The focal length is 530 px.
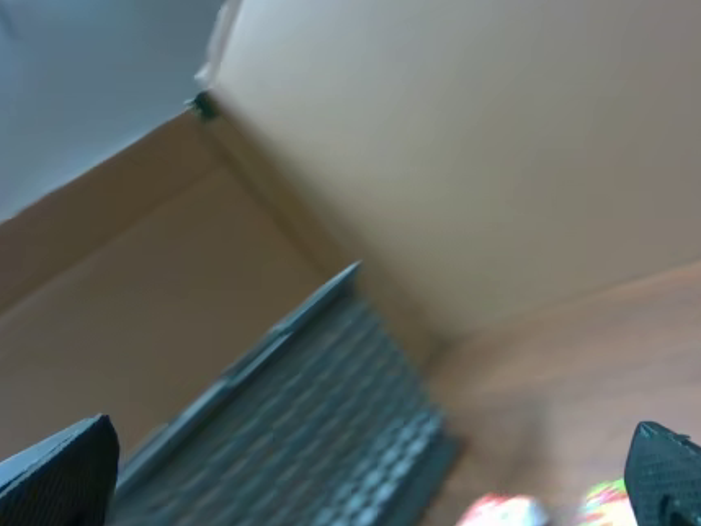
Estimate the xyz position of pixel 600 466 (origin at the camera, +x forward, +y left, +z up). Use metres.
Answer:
(0.485, -0.233, -0.189)

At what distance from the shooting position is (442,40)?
28.09 inches

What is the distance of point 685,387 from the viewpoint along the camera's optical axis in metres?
0.49

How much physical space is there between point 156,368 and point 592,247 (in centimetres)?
78.1

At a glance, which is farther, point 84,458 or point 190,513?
point 190,513

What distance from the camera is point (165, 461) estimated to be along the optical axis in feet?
1.71

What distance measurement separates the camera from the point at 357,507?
0.62 metres

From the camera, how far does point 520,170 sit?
0.76 m

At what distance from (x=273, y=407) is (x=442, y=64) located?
0.51 m

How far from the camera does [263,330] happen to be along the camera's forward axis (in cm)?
108.0

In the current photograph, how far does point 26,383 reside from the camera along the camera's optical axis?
92.5 centimetres

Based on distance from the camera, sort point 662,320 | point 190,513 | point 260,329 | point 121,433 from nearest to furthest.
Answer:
point 190,513, point 662,320, point 121,433, point 260,329

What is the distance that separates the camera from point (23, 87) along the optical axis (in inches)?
111.10

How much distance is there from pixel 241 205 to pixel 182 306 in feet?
0.80

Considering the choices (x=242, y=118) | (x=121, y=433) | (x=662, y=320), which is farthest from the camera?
(x=242, y=118)

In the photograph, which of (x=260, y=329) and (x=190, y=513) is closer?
(x=190, y=513)

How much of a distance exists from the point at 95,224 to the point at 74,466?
1041mm

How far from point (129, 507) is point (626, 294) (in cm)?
66.5

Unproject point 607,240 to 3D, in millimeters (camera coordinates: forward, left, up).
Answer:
(735, -365, 31)

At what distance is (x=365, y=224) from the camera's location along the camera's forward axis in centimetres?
111.5

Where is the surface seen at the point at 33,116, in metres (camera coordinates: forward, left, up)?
(2.808, 1.656, 0.768)

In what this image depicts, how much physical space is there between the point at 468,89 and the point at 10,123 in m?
2.86

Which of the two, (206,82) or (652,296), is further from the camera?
(206,82)
